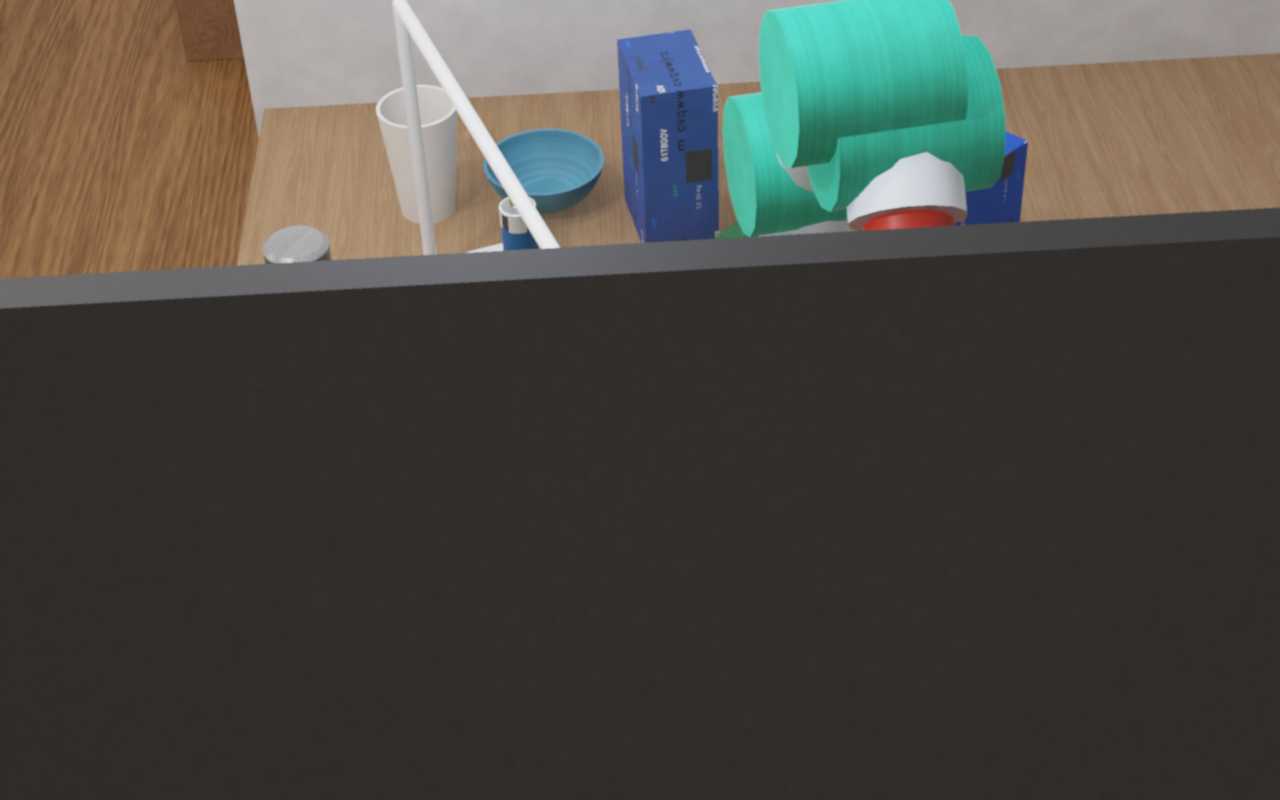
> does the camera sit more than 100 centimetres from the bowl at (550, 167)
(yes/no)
yes
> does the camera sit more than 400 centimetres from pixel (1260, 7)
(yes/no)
no
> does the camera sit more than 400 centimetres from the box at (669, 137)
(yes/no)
no
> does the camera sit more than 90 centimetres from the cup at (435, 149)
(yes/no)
yes
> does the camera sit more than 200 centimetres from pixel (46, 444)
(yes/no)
no
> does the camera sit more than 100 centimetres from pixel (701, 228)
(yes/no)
yes
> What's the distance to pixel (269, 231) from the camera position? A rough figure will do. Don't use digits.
one hundred eighty-eight centimetres
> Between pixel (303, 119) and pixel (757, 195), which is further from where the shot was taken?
pixel (303, 119)
